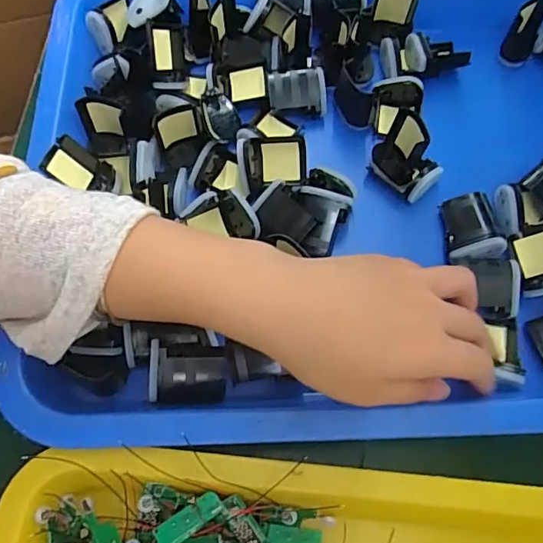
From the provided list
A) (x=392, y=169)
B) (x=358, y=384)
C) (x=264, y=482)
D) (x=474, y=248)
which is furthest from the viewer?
(x=392, y=169)

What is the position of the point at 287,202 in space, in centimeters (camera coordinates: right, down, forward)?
(1.0, -4.3, 31.4)

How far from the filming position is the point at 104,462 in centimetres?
25.1

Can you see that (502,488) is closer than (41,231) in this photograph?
No

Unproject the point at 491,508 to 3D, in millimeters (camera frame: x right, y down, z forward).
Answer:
(111, 120, 248)

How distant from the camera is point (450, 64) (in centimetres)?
37.2

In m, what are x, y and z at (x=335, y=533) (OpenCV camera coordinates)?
(0.034, 0.140, 0.266)

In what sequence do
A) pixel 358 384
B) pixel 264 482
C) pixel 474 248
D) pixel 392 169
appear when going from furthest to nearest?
pixel 392 169 → pixel 474 248 → pixel 264 482 → pixel 358 384

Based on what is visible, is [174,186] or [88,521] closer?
[88,521]

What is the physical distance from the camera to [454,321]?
0.25 meters

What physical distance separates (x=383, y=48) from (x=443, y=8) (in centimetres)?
6.8

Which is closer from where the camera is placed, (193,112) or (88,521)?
(88,521)

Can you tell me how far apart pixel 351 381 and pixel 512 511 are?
0.12 m

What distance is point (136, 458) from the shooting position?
0.25 meters

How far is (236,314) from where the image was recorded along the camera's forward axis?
218 millimetres

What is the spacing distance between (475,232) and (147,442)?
0.753ft

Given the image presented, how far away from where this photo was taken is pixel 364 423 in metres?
0.25

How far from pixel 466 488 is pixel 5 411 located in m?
0.24

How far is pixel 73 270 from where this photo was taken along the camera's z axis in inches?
8.73

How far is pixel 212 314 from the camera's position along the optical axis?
221 millimetres

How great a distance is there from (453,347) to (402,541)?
0.376 feet

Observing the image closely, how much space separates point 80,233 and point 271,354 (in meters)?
0.10

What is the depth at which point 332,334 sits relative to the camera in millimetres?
216
